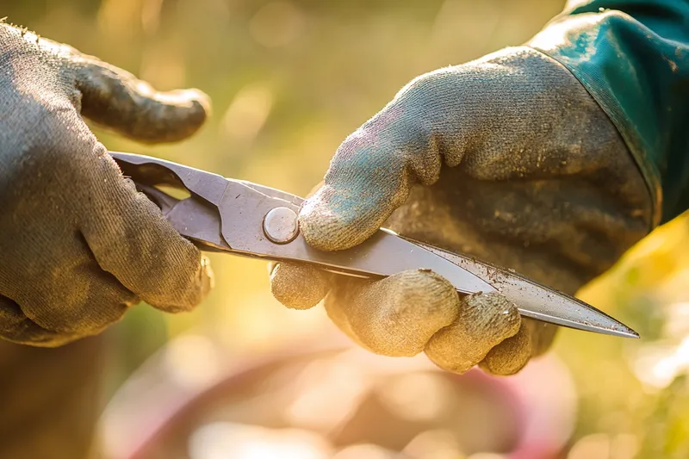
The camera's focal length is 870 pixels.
Measure pixel (536, 196) to the work glove at (473, 201), straight line. Report lengths in centimetres. A rough figure will do. roughly 2 centimeters
Is pixel (77, 158) nearer to the camera than pixel (552, 157), or the other way round? pixel (77, 158)
Give me the direct distance from pixel (77, 158) to pixel (552, 157). Report lengths in centimetres. A rough figure will do. roughly 15 centimeters
Looking at this photo, what's the depth of pixel (190, 223)? Report lengths in centimetres. A rough figure will do. roughly 27 centimeters
Estimate the distance between the camera and the work glove at (473, 201). Report lengths in centimetres. A rough figure will do. roughly 31 centimeters
Camera distance of pixel (536, 196)? Report lengths in centimetres. A rough figure will do. roughly 31 centimeters
